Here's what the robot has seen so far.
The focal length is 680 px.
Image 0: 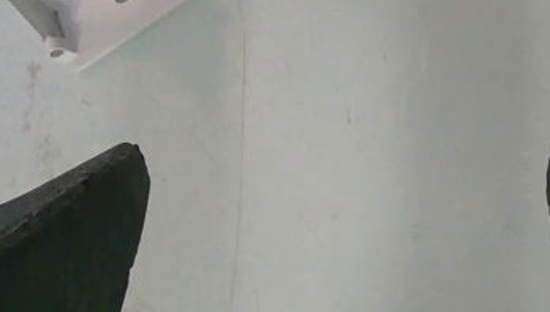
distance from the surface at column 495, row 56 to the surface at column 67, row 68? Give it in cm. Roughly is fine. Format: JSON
{"answer_cm": 29}
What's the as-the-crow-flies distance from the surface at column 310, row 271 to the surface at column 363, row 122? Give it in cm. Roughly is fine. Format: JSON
{"answer_cm": 9}
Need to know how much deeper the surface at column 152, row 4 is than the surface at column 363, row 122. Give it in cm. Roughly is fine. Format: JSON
{"answer_cm": 7}
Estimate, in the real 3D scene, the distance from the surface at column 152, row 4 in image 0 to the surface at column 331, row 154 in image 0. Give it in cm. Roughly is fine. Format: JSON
{"answer_cm": 16}
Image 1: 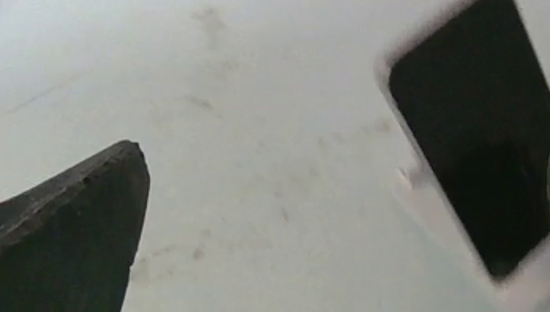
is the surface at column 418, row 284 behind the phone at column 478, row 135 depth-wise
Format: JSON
{"answer": true}
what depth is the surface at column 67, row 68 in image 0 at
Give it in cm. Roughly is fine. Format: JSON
{"answer_cm": 48}
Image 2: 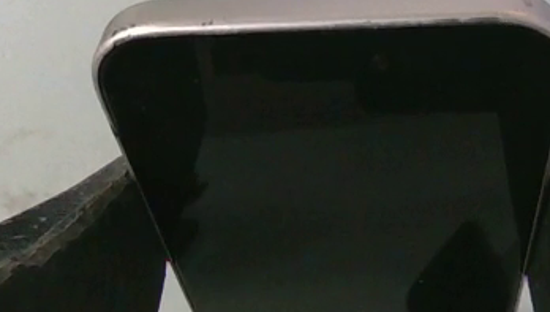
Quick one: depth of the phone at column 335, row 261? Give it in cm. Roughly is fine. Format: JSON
{"answer_cm": 14}
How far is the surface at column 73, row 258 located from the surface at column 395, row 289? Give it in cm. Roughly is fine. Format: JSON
{"answer_cm": 7}
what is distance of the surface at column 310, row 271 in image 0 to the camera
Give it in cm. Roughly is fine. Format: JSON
{"answer_cm": 38}
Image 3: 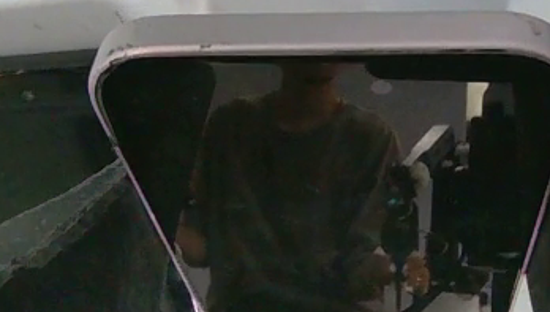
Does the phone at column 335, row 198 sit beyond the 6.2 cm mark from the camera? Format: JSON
{"answer": true}
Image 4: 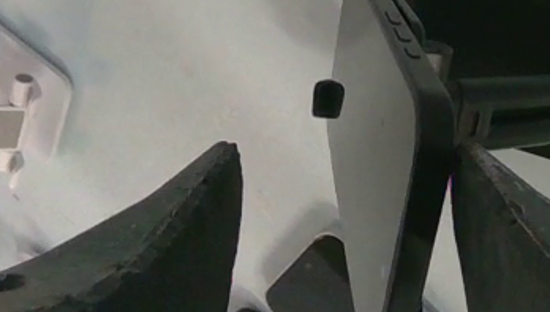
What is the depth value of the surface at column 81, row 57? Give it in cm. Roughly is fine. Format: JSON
{"answer_cm": 41}
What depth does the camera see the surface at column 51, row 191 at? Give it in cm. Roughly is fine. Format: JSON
{"answer_cm": 46}
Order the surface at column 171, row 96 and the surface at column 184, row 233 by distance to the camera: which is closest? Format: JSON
{"answer": "surface at column 184, row 233"}
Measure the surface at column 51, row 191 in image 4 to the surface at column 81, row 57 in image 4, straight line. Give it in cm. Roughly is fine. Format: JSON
{"answer_cm": 10}
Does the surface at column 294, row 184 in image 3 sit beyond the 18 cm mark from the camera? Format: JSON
{"answer": false}
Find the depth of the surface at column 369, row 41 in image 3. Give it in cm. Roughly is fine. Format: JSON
{"answer_cm": 9}
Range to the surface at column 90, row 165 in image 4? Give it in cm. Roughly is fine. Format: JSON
{"answer_cm": 43}
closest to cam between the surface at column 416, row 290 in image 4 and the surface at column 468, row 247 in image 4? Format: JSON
{"answer": "surface at column 468, row 247 in image 4"}
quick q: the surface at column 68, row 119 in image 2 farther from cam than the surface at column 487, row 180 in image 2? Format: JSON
{"answer": true}
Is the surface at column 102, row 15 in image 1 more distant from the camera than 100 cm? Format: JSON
{"answer": false}
